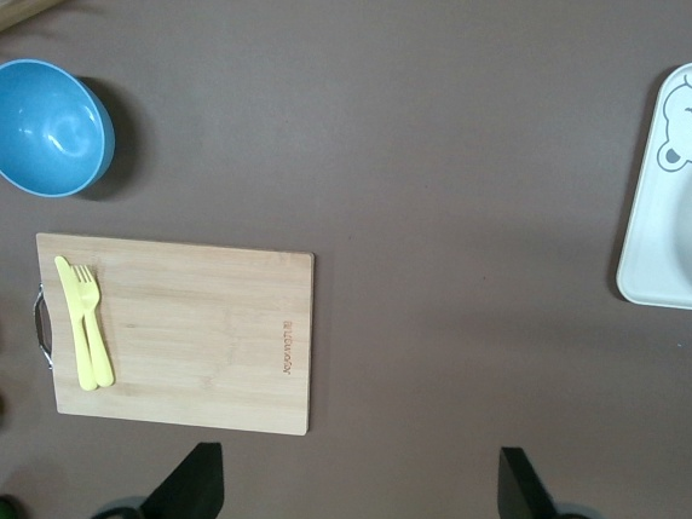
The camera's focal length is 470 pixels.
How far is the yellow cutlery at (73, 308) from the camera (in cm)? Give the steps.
Physical size ~ 16.9 cm
Opposite edges: (63, 258), (90, 389)
Size in pixels = sqrt((90 - 63)**2 + (389 - 258)**2) = 134 px
Depth = focal length * physical size / size in pixels = 470 * 16.9 / 134 = 59.3 cm
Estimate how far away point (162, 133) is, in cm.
53.1
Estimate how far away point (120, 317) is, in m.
0.574
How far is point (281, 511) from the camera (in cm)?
65.2
